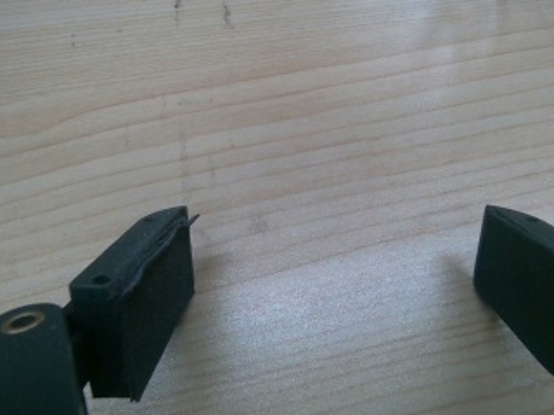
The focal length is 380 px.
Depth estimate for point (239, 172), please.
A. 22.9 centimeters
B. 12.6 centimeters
B.
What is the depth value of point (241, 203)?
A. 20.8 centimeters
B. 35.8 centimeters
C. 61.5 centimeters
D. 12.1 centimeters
D.
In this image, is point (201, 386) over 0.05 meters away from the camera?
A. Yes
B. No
A.
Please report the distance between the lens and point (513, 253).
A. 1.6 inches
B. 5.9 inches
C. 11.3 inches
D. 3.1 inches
D.
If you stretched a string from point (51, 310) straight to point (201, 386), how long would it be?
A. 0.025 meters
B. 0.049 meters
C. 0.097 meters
B.
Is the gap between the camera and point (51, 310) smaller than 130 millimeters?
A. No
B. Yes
B.
